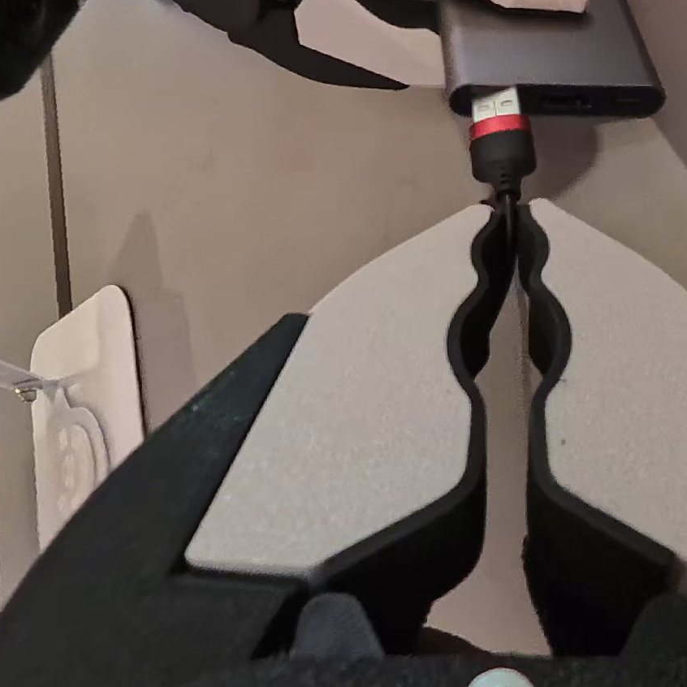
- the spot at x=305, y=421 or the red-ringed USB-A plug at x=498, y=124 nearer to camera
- The spot at x=305, y=421
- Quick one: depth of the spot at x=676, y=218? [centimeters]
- 18.9 cm
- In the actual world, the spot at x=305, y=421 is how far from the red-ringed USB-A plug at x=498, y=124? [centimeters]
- 9.3 cm
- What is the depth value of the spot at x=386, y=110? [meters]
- 0.292 m
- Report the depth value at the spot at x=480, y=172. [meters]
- 0.143 m
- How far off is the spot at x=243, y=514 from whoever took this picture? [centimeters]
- 7.5 cm
